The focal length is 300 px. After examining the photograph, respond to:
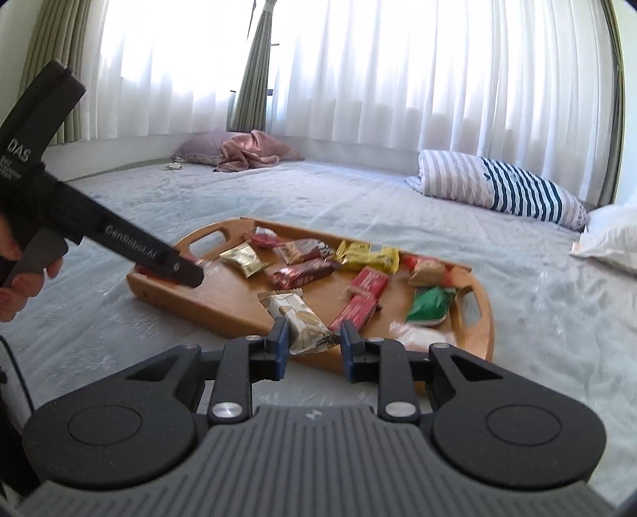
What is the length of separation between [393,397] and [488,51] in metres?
1.852

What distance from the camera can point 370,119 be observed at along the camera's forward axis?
1577 mm

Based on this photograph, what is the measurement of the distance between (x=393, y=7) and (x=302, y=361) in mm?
1924

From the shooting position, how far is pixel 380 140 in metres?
1.604

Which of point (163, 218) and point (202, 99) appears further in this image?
point (202, 99)

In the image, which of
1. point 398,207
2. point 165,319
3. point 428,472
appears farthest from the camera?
point 398,207

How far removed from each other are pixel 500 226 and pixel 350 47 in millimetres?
1358

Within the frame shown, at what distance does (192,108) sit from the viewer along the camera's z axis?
1.279m

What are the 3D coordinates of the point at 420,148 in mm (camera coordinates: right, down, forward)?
(583, -599, 1521)

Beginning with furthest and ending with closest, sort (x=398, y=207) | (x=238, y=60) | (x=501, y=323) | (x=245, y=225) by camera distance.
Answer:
(x=238, y=60)
(x=398, y=207)
(x=245, y=225)
(x=501, y=323)

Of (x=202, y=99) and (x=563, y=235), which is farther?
(x=202, y=99)

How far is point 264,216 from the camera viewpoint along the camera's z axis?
56.3cm

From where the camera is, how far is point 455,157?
1.208 metres

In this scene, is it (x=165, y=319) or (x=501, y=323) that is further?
(x=501, y=323)

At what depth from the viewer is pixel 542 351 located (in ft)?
0.805

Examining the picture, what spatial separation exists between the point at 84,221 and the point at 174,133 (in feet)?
4.521

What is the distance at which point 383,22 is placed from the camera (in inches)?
51.90

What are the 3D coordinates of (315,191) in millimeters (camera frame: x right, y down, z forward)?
(-3, -191, 882)

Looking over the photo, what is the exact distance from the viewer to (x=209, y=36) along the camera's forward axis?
1.186 meters

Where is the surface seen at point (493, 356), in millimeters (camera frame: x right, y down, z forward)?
(176, 101, 243)

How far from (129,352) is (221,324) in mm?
86

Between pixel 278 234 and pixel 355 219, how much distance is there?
20.9 centimetres

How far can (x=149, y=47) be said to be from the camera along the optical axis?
88.9 centimetres
